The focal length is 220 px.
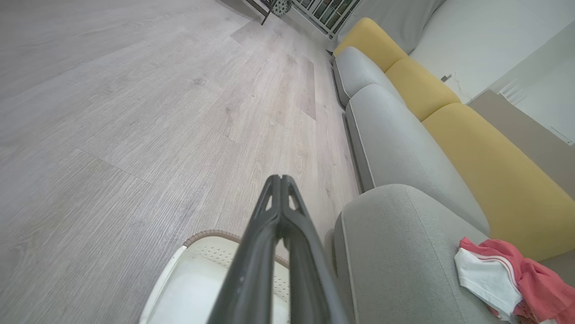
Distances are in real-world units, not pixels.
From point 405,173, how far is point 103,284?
1.025 metres

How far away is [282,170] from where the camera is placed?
0.883 metres

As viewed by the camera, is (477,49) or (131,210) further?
(477,49)

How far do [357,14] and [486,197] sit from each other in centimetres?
295.1

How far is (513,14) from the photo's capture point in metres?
1.917

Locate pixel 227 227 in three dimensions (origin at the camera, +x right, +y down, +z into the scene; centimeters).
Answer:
(-15.8, 19.6, 58.7)

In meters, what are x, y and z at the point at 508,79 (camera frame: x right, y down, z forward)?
(1.839, -0.614, 1.726)

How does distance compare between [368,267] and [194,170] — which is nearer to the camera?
[368,267]

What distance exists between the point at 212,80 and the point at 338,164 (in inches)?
29.95

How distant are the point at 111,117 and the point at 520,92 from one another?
276.1 centimetres

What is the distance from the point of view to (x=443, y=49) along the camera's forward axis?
8.176 ft

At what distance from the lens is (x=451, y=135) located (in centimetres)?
150.3

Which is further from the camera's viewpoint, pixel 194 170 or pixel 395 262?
pixel 194 170

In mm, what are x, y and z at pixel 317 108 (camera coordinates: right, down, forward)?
(220, -326, 1558)

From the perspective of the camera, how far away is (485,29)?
2104 millimetres

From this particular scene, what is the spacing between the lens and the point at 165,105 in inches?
28.79

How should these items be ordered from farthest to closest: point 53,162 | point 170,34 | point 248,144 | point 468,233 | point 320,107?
point 320,107 → point 170,34 → point 248,144 → point 468,233 → point 53,162

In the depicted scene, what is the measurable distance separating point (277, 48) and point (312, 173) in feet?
4.324

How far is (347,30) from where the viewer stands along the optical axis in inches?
123.34

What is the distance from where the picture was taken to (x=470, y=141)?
1370mm

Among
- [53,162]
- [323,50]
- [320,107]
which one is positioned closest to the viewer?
[53,162]

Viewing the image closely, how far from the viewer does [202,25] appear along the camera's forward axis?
1285 millimetres

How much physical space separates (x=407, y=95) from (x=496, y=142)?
0.976 m
